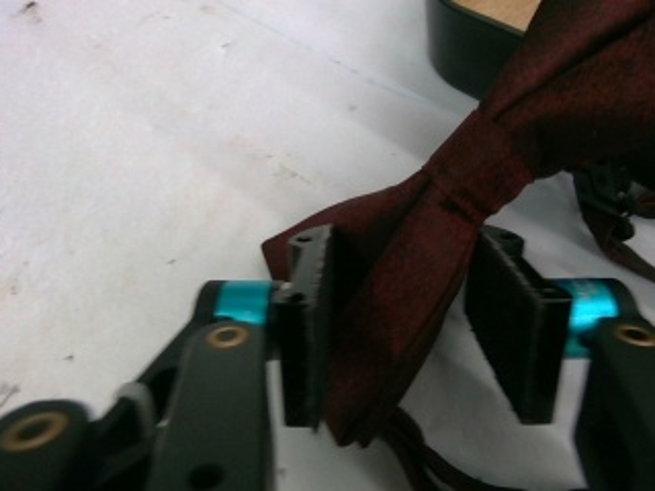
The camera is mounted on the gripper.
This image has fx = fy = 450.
Query: How far off is pixel <570, 332> from whoever took this picture?
Result: Roughly 6.6 centimeters.
Query: Camera-to-pixel <201, 236> range?
Result: Roughly 13.2 centimeters.
Query: How far back from the lens is pixel <162, 457>?
Result: Roughly 4.6 centimeters.
Query: Which sits closer to the camera, pixel <426, 140> or pixel <582, 138>, in this frame?
Result: Pixel <582, 138>.
Query: Give me the range from the camera to pixel <602, 363>.
Result: Roughly 5.9 centimeters.
Query: From the camera, how far is pixel <416, 54>?
Result: Roughly 13.5 centimeters.
Query: how far apart pixel <201, 236> and pixel <416, 54>
Result: Roughly 8.5 centimeters.
